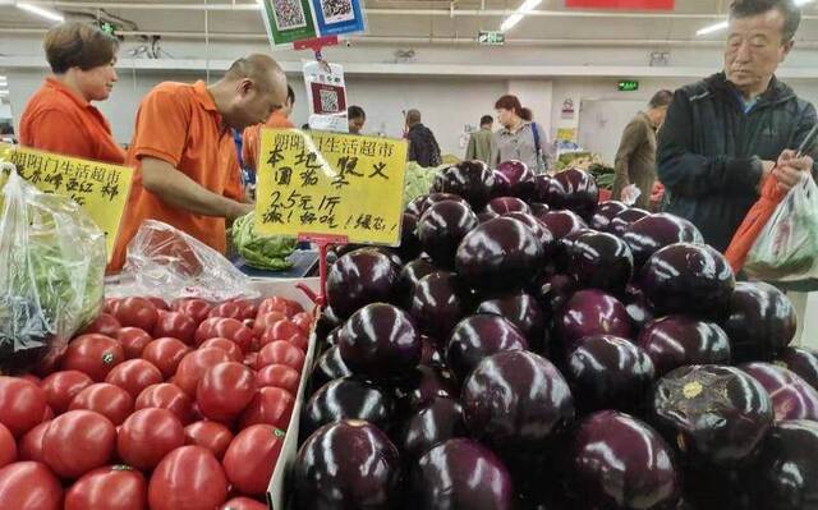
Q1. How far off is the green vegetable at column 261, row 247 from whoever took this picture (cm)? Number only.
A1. 187.1

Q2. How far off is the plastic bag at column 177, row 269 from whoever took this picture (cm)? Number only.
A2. 142.0

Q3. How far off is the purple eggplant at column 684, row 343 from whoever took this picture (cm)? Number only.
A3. 77.9

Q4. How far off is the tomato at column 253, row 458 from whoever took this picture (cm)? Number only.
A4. 79.9

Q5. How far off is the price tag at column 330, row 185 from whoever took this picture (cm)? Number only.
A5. 109.1

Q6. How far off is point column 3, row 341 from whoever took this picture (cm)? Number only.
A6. 94.2

